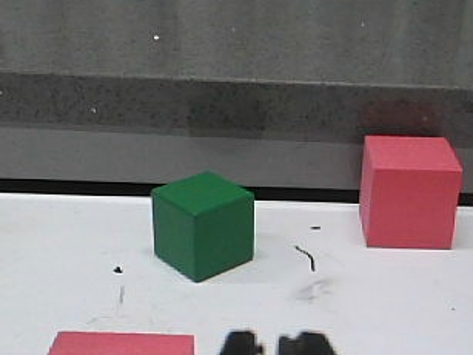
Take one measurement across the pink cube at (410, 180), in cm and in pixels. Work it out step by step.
Physical size ≈ 7.8 cm
Edge pixels: (408, 248), (412, 138)
Apparent size = √((412 - 408)² + (248 - 138)²) = 110 px
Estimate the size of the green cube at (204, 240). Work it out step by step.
Physical size ≈ 7.0 cm
Edge pixels: (201, 173), (206, 278)
Apparent size = √((206 - 201)² + (278 - 173)²) = 105 px
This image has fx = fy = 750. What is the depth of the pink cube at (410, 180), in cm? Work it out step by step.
Distance from the camera = focal length × physical size / apparent size = 750 × 7.8 / 110 = 53.2 cm
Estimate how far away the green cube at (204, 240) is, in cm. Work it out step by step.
Distance from the camera = focal length × physical size / apparent size = 750 × 7.0 / 105 = 50.0 cm
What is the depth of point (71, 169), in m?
0.579
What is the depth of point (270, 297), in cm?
46.2
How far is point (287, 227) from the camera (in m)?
0.544
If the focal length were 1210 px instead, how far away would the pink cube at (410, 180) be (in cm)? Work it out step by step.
Distance from the camera = focal length × physical size / apparent size = 1210 × 7.8 / 110 = 85.8 cm
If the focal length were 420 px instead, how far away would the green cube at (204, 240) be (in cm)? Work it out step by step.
Distance from the camera = focal length × physical size / apparent size = 420 × 7.0 / 105 = 28.0 cm
